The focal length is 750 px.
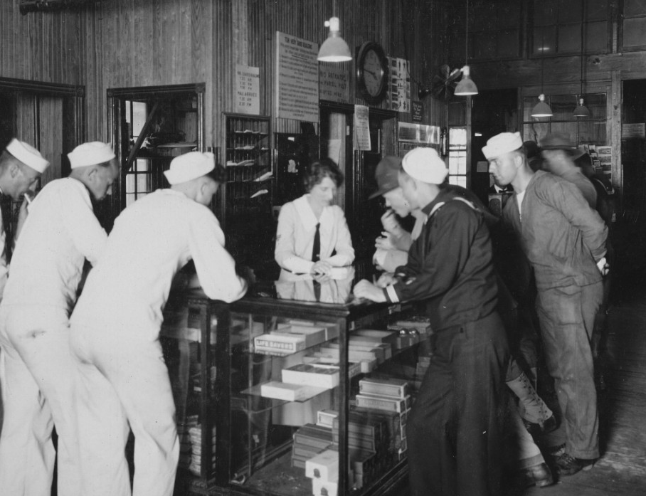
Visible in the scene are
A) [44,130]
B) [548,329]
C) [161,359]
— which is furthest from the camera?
[44,130]

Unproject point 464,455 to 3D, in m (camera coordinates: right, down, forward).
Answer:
(0.62, 0.92, 3.39)

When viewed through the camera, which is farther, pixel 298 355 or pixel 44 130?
pixel 44 130

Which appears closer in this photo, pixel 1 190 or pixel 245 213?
pixel 1 190

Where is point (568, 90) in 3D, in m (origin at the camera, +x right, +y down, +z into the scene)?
(3.44, -2.21, 10.71)

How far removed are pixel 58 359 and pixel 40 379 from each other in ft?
0.42

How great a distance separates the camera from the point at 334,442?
357 centimetres

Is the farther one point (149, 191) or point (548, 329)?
point (149, 191)

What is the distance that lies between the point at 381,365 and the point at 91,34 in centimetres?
429

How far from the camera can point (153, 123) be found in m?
6.81

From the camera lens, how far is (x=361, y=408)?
390cm

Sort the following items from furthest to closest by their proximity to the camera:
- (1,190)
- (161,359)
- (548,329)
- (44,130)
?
(44,130), (548,329), (1,190), (161,359)

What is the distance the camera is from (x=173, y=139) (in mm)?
7031

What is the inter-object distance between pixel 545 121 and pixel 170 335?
8.66 metres

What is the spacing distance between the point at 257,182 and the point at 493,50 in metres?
5.76

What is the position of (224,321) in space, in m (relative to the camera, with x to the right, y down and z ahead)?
(-0.49, 0.36, 3.67)

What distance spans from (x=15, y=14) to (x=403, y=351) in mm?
4051

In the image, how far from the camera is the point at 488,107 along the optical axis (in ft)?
39.5

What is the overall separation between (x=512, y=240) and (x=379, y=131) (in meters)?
4.74

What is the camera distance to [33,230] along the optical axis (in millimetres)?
3506

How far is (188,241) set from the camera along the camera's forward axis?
132 inches

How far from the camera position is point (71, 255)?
3558mm

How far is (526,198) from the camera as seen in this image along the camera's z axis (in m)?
4.60
